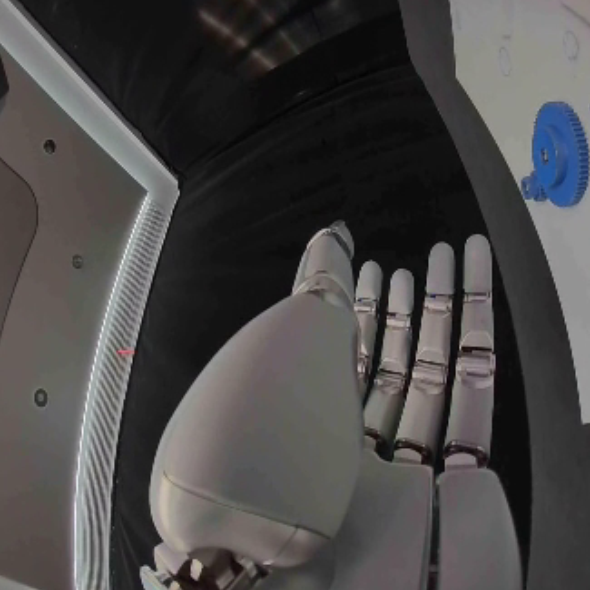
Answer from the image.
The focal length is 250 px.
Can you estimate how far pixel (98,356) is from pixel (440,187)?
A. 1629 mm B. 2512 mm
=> A. 1629 mm
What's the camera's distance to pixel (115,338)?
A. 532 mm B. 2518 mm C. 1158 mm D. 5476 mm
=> C. 1158 mm
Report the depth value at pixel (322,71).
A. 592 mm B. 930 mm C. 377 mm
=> B. 930 mm
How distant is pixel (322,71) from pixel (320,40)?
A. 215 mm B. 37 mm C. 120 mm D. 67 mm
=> C. 120 mm
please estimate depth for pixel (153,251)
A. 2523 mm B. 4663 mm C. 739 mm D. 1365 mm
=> D. 1365 mm
